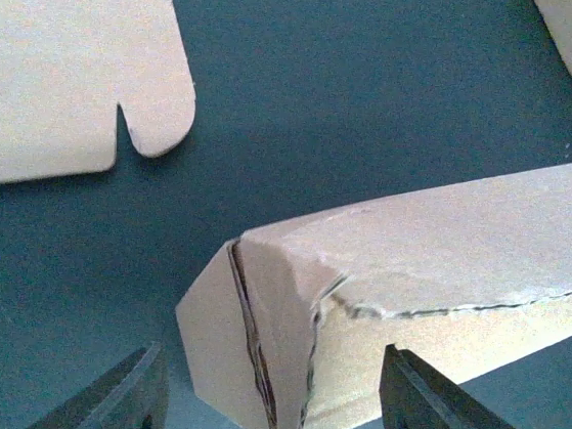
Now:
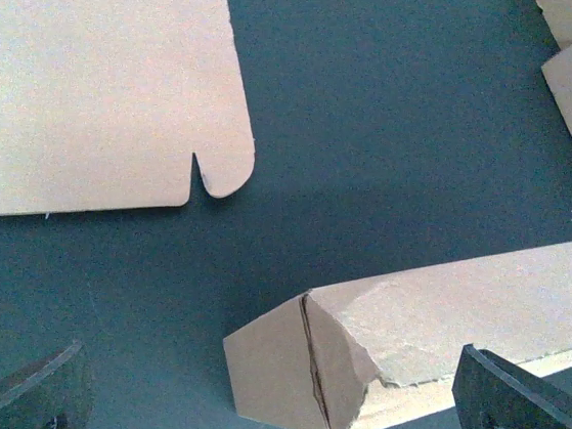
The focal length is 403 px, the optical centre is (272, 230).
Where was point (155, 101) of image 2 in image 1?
[63, 43]
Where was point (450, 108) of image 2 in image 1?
[427, 35]
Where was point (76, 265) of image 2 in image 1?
out of view
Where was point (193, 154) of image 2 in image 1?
[118, 106]
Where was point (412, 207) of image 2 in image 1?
[390, 152]
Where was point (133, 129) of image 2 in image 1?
[36, 79]
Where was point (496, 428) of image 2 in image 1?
on the gripper
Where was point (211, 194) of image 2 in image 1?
[141, 152]
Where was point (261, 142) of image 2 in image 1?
[203, 87]
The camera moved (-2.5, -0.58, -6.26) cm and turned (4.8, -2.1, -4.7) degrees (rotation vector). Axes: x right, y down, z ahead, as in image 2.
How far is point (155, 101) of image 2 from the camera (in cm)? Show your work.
Match in image 1: (63, 43)
Lens distortion: small
Without the rotation = (63, 43) rotated by (-4.8, 2.1, 4.7) degrees = (102, 71)
Disparity in x = 102 - 155 = -53 px
Pixels from centre = 102 - 272 = -170 px
Depth = (focal length · move right - pixels from centre · move ahead) / disparity = (403 · (-2.5) - (-170) · (-6.26)) / (-53) = (-1007.5 - 1064.2) / (-53) = -2071.7 / (-53) = 39.1 cm
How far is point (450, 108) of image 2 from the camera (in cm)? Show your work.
Match in image 1: (427, 35)
Lens distortion: small
Without the rotation = (427, 35) rotated by (-4.8, 2.1, 4.7) degrees = (452, 86)
Disparity in y = 86 - 108 = -22 px
Pixels from centre = 86 - 230 = -144 px
Depth = (focal length · move down - pixels from centre · move ahead) / disparity = (403 · (-0.58) - (-144) · (-6.26)) / (-22) = (-233.74 - 901.44) / (-22) = -1135.18 / (-22) = 51.6 cm
